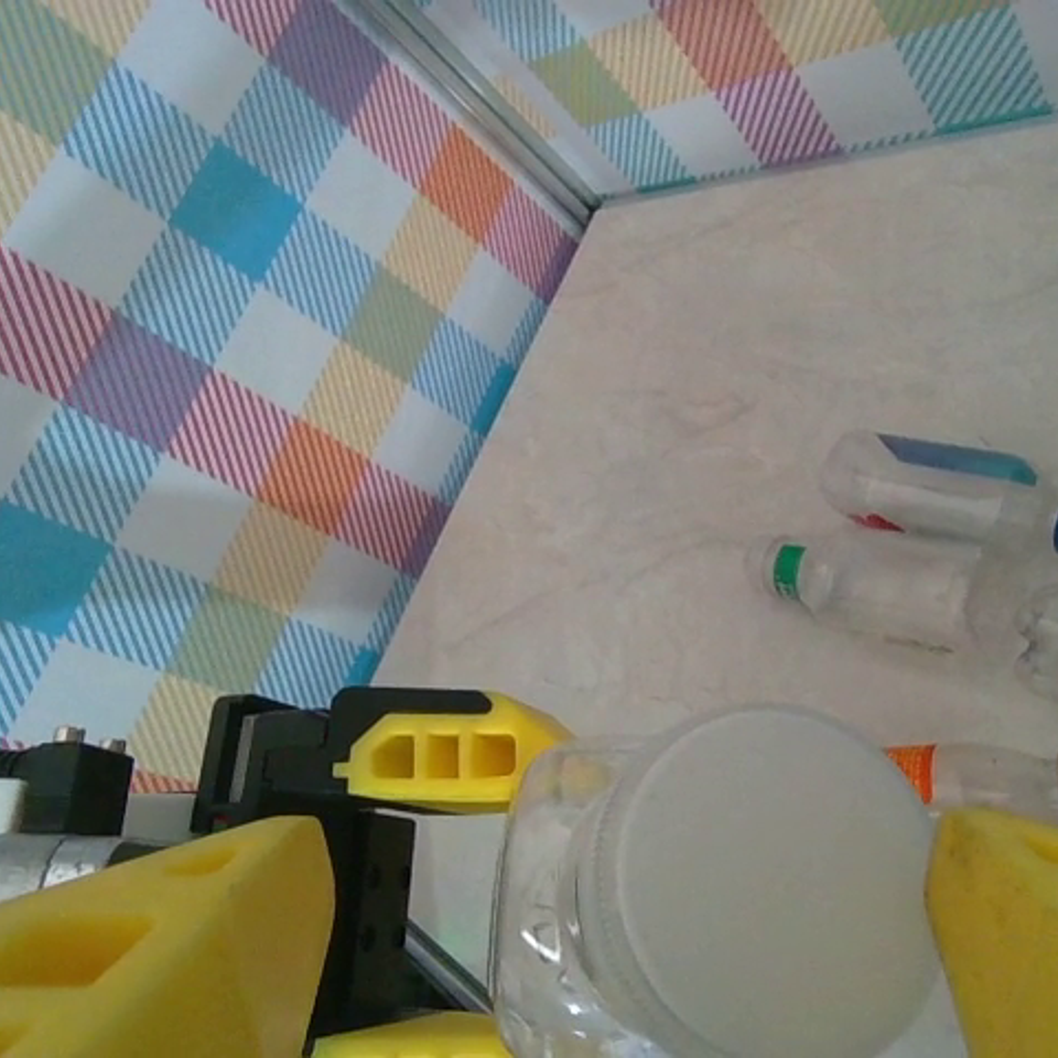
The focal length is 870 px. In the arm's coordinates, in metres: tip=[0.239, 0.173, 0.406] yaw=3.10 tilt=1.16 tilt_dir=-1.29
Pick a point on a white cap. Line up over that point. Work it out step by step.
White cap: pixel (768, 871)
Where the gripper would land: (743, 896)
Error right in the picture ≈ 0.002 m
Error up in the picture ≈ 0.003 m
Picture right, in the arm's axes = (cos(yaw), sin(yaw)) = (cos(3.10), sin(3.10)) = (-0.999, 0.042)
Picture up, in the arm's axes = (-sin(yaw), cos(yaw)) = (-0.042, -0.999)
Move = error right × picture right + error up × picture up = 0.002 × (-0.999, 0.042) + 0.003 × (-0.042, -0.999) = (-0.002, -0.003) m
New position = tip + move = (0.239, 0.173) + (-0.002, -0.003) = (0.237, 0.170) m
Distance to move = √((-0.002)² + (-0.003)²) = 0.004 m
Lined up before moving (within 0.02 m)? 0.004 < 0.02, so yes
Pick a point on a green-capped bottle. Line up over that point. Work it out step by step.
Green-capped bottle: pixel (878, 591)
Where the gripper would land: (743, 896)
Error right in the picture ≈ -0.077 m (measured in the arm's xy plane; from this camera angle, the point appears right of the landing spot)
Error up in the picture ≈ 0.220 m
Picture right, in the arm's axes = (cos(yaw), sin(yaw)) = (cos(3.10), sin(3.10)) = (-0.999, 0.042)
Picture up, in the arm's axes = (-sin(yaw), cos(yaw)) = (-0.042, -0.999)
Move = error right × picture right + error up × picture up = -0.077 × (-0.999, 0.042) + 0.220 × (-0.042, -0.999) = (0.068, -0.223) m
New position = tip + move = (0.239, 0.173) + (0.068, -0.223) = (0.307, -0.050) m
Distance to move = √(0.068² + (-0.223)²) = 0.233 m
Lined up before moving (within 0.02 m)? 0.233 ≥ 0.02, so no
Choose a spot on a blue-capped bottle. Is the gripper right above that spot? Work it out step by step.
Blue-capped bottle: pixel (955, 490)
Where the gripper would land: (743, 896)
Error right in the picture ≈ -0.022 m (measured in the arm's xy plane; from this camera angle, the point appears right of the landing spot)
Error up in the picture ≈ 0.263 m
Picture right, in the arm's axes = (cos(yaw), sin(yaw)) = (cos(3.10), sin(3.10)) = (-0.999, 0.042)
Picture up, in the arm's axes = (-sin(yaw), cos(yaw)) = (-0.042, -0.999)
Move = error right × picture right + error up × picture up = -0.022 × (-0.999, 0.042) + 0.263 × (-0.042, -0.999) = (0.011, -0.264) m
New position = tip + move = (0.239, 0.173) + (0.011, -0.264) = (0.250, -0.091) m
Distance to move = √(0.011² + (-0.264)²) = 0.264 m
Lined up (within 0.02 m)? 0.264 ≥ 0.02, so no
